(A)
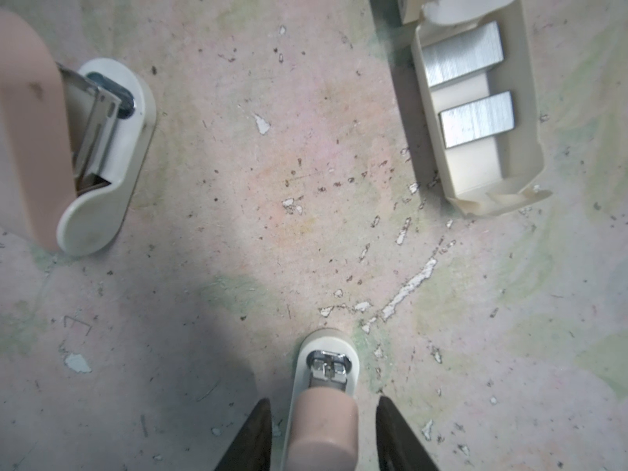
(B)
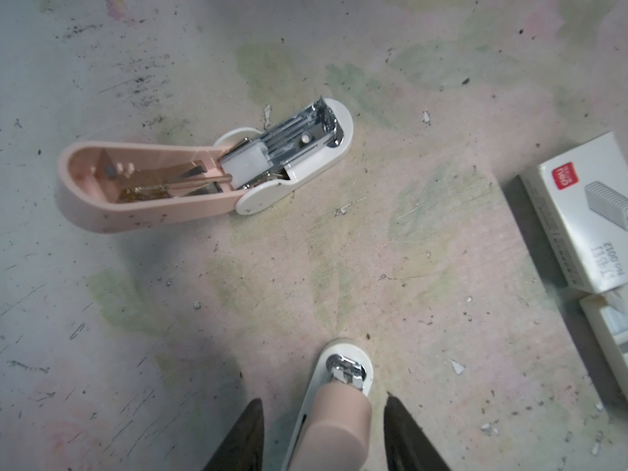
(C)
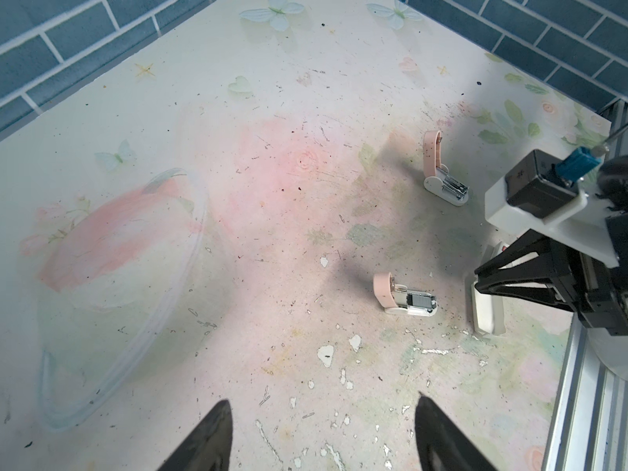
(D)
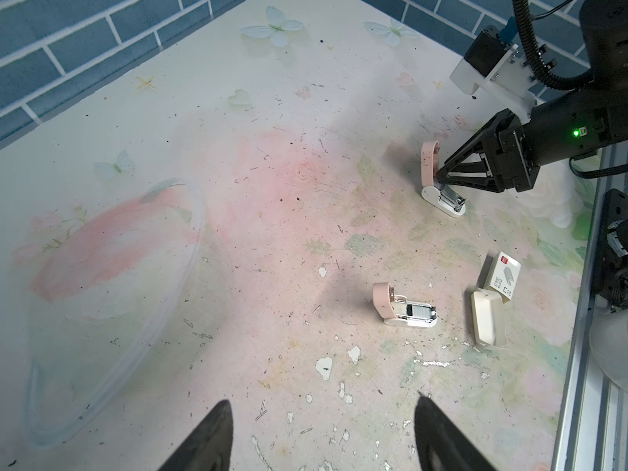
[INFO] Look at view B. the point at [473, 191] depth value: 12.7 cm
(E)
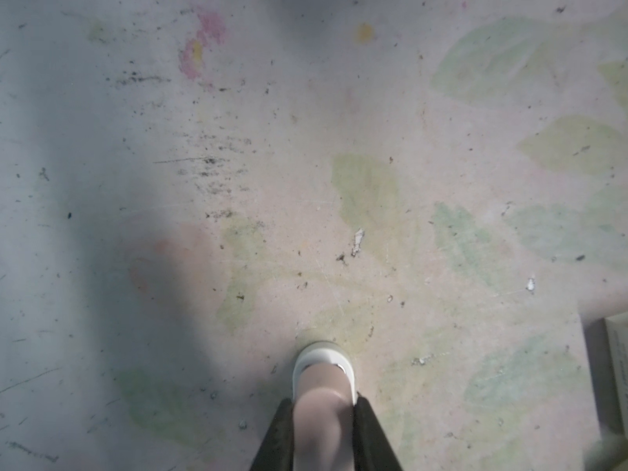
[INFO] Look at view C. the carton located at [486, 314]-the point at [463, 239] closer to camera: the carton located at [486, 314]
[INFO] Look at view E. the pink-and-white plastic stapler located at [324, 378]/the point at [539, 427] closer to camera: the pink-and-white plastic stapler located at [324, 378]
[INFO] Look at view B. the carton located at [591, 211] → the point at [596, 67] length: 6.6 cm
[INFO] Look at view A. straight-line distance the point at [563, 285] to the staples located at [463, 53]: 9.8 cm
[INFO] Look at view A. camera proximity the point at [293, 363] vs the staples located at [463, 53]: the staples located at [463, 53]
